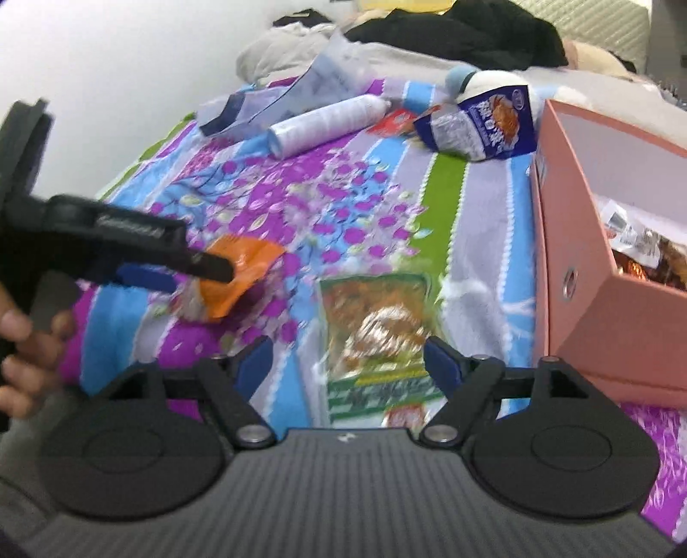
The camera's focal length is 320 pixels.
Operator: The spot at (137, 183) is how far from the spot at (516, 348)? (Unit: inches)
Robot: It's about 22.9 inches.
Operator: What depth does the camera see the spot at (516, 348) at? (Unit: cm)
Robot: Its depth is about 21.1 centimeters.
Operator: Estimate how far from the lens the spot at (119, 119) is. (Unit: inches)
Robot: Somewhere near 35.8 inches.
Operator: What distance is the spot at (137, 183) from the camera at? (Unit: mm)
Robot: Somewhere near 448 millimeters.
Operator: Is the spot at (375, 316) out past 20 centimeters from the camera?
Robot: yes
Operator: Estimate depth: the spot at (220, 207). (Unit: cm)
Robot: Its depth is about 38.6 centimeters.
